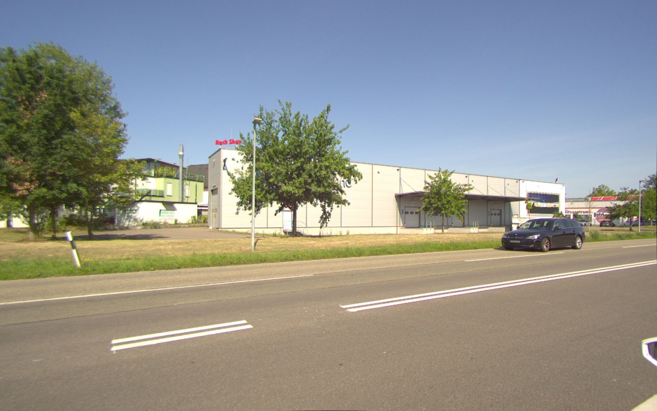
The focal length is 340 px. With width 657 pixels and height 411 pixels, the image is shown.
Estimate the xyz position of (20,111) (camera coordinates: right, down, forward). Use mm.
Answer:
(-13237, -3959, 14335)

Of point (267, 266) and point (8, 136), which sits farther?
point (8, 136)

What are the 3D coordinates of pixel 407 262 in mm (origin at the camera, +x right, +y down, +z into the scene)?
(2311, 1587, 10165)

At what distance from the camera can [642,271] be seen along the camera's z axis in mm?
8588

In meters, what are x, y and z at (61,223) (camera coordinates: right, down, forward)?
(-24.64, 1.35, 30.84)

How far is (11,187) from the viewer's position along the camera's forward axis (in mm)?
14941

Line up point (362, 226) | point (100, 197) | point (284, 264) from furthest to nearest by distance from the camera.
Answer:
point (362, 226), point (100, 197), point (284, 264)

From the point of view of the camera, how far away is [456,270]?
27.7ft

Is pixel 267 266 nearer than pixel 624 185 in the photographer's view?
Yes

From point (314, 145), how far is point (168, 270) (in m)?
12.9

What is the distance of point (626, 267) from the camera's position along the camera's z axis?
8996mm

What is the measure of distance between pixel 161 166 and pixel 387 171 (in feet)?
115

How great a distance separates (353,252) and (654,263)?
30.1 ft

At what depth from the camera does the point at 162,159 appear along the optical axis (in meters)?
53.8

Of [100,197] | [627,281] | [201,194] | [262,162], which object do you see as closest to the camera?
[627,281]

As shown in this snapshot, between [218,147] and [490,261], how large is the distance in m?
32.1

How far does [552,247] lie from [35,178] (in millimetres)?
24192

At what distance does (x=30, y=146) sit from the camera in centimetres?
1476

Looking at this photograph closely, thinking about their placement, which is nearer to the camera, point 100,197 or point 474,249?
point 474,249

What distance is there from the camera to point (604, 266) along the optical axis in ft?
30.0

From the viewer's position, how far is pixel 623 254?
12.1m

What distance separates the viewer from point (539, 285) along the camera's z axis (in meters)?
6.71

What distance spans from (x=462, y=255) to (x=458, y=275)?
196 inches
